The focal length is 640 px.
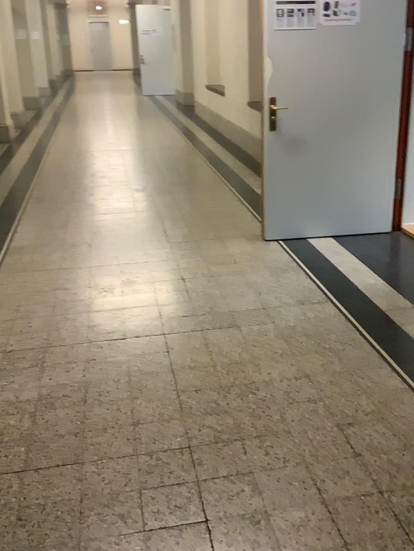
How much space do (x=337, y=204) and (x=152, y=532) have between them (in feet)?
10.8

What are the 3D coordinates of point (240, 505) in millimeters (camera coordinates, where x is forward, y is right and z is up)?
(2152, 112, -765)

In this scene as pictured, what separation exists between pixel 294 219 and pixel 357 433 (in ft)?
8.40

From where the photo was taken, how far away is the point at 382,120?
4.63 meters

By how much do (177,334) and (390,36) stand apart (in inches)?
106

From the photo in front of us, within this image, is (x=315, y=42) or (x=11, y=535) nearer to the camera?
(x=11, y=535)

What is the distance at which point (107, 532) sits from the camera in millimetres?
2066

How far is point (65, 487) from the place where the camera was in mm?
2278

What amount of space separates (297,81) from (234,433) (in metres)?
2.83

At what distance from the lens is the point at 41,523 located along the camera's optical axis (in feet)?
6.95

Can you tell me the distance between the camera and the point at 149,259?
4.52m

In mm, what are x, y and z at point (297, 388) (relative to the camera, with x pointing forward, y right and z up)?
(2848, 404, -502)

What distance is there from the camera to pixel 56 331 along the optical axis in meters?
3.49

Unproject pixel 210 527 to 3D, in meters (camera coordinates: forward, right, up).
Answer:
(2.07, 0.01, -0.80)

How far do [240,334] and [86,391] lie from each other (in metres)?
0.89

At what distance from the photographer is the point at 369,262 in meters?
4.34

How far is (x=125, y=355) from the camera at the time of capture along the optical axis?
3.20m

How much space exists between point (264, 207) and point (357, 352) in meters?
1.88

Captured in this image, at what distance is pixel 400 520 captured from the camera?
80.9 inches
